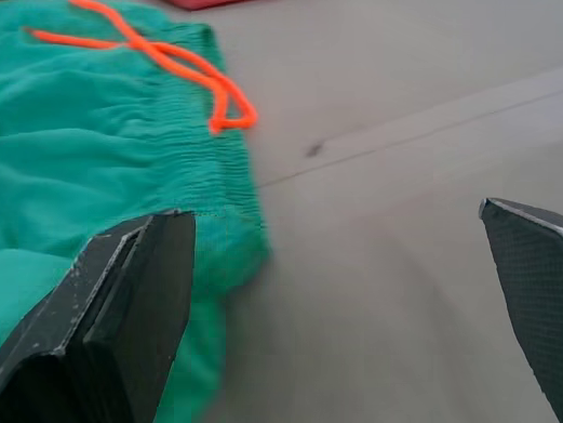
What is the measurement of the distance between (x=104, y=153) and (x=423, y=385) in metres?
0.139

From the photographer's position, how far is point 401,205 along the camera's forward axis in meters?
0.192

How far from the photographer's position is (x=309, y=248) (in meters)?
0.179

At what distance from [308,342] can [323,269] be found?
3.3 centimetres

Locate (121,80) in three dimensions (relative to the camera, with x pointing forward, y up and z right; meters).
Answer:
(0.192, 0.059, -0.072)

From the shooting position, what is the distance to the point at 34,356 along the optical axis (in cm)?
5.5

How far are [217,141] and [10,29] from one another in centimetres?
17.0

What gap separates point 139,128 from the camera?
178 millimetres

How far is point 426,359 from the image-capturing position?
0.134m

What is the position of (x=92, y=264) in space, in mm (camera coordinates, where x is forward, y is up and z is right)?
(67, -8, -29)

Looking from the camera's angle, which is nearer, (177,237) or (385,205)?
(177,237)

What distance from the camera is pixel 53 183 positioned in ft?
0.515

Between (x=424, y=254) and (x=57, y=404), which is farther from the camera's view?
(x=424, y=254)

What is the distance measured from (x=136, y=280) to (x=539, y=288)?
0.069 meters

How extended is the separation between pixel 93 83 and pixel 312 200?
11.1 centimetres

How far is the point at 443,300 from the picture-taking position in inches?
5.91

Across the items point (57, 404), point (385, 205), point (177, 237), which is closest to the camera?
point (57, 404)

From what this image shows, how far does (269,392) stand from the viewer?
0.436 ft

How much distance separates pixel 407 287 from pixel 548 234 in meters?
0.089

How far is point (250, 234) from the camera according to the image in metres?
0.146

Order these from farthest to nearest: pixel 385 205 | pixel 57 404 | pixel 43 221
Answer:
pixel 385 205
pixel 43 221
pixel 57 404

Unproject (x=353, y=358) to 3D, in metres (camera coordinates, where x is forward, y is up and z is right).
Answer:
(0.140, -0.048, 0.024)
